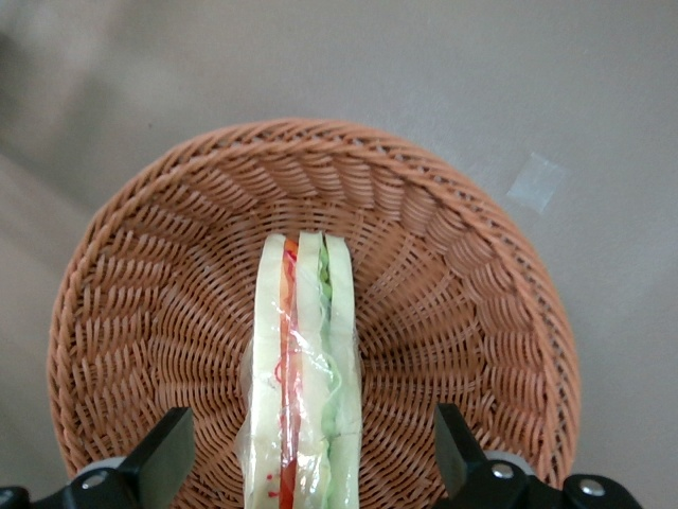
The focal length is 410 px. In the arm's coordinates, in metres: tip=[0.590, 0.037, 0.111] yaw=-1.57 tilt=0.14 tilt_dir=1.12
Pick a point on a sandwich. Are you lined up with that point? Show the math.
Sandwich: pixel (302, 371)
Spot straight below the gripper: (320, 371)
Gap right in the picture ~ -0.008 m
Gap up in the picture ~ 0.000 m
Picture right, in the arm's axes = (cos(yaw), sin(yaw)) = (cos(-1.57), sin(-1.57)) = (0.001, -1.000)
Picture up, in the arm's axes = (-sin(yaw), cos(yaw)) = (1.000, 0.001)
Move = gap right * picture right + gap up * picture up = -0.008 * (0.001, -1.000) + 0.000 * (1.000, 0.001) = (0.000, 0.008) m
New position = tip + move = (0.590, 0.037) + (0.000, 0.008) = (0.590, 0.045) m
Distance to move = sqrt(0.000**2 + 0.008**2) = 0.008 m
Lined up (within 0.02 m)? 0.008 < 0.02, so yes
